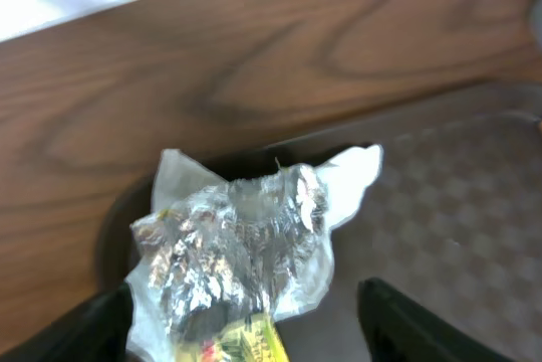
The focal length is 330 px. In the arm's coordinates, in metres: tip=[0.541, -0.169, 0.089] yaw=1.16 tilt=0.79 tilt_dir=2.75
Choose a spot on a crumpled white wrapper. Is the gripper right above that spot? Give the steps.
Crumpled white wrapper: pixel (234, 242)
Spot straight below the gripper: (247, 296)
Error right in the picture ≈ -0.006 m
Error up in the picture ≈ 0.025 m
Picture right, in the arm's axes = (cos(yaw), sin(yaw)) = (cos(1.16), sin(1.16)) = (0.399, 0.917)
Picture up, in the arm's axes = (-sin(yaw), cos(yaw)) = (-0.917, 0.399)
Move = error right × picture right + error up × picture up = -0.006 × (0.399, 0.917) + 0.025 × (-0.917, 0.399) = (-0.025, 0.004) m
New position = tip + move = (0.541, -0.169) + (-0.025, 0.004) = (0.516, -0.165) m
Distance to move = √((-0.025)² + 0.004²) = 0.025 m
Lined up (within 0.02 m)? 0.025 ≥ 0.02, so no
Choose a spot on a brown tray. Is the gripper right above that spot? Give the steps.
Brown tray: pixel (445, 201)
Spot straight below the gripper: (247, 296)
Error right in the picture ≈ 0.116 m
Error up in the picture ≈ 0.053 m
Picture right, in the arm's axes = (cos(yaw), sin(yaw)) = (cos(1.16), sin(1.16)) = (0.399, 0.917)
Picture up, in the arm's axes = (-sin(yaw), cos(yaw)) = (-0.917, 0.399)
Move = error right × picture right + error up × picture up = 0.116 × (0.399, 0.917) + 0.053 × (-0.917, 0.399) = (-0.002, 0.128) m
New position = tip + move = (0.541, -0.169) + (-0.002, 0.128) = (0.539, -0.041) m
Distance to move = √((-0.002)² + 0.128²) = 0.128 m
Lined up (within 0.02 m)? 0.128 ≥ 0.02, so no
